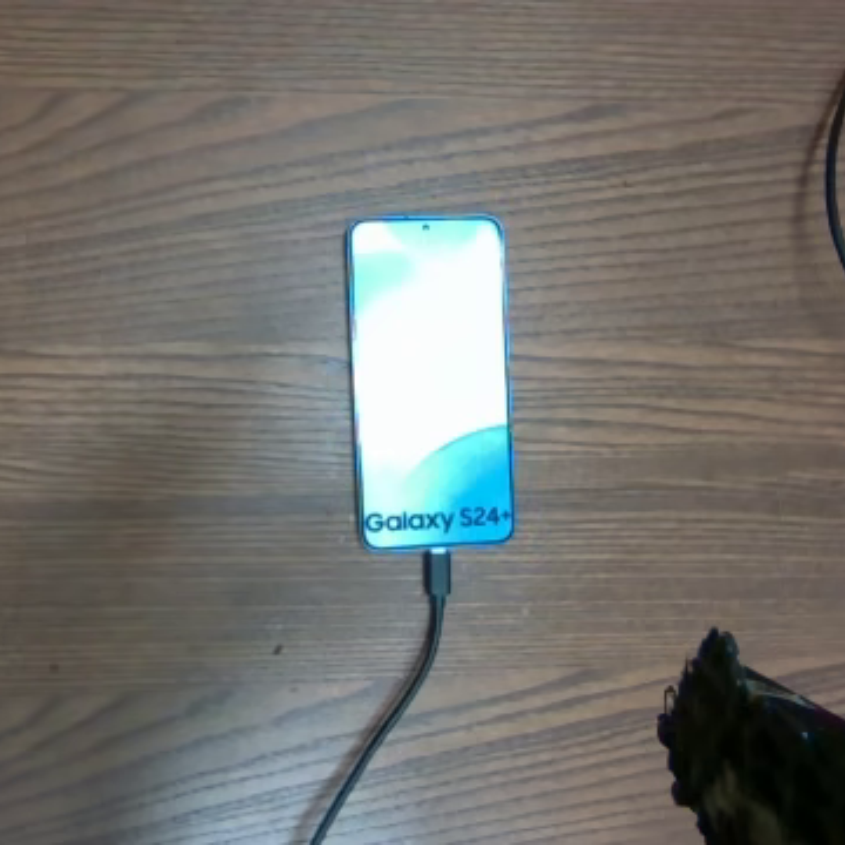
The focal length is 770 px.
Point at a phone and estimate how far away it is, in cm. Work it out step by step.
Location: (428, 285)
Opposite edges: (424, 216), (437, 546)
Apparent size = sqrt((437 - 424)^2 + (546 - 216)^2) = 330 px
True size: about 15.7 cm
Depth = focal length * true size / apparent size = 770 * 15.7 / 330 = 36.6 cm
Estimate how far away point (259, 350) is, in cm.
36.3
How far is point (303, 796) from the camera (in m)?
0.36
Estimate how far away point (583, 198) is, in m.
0.38
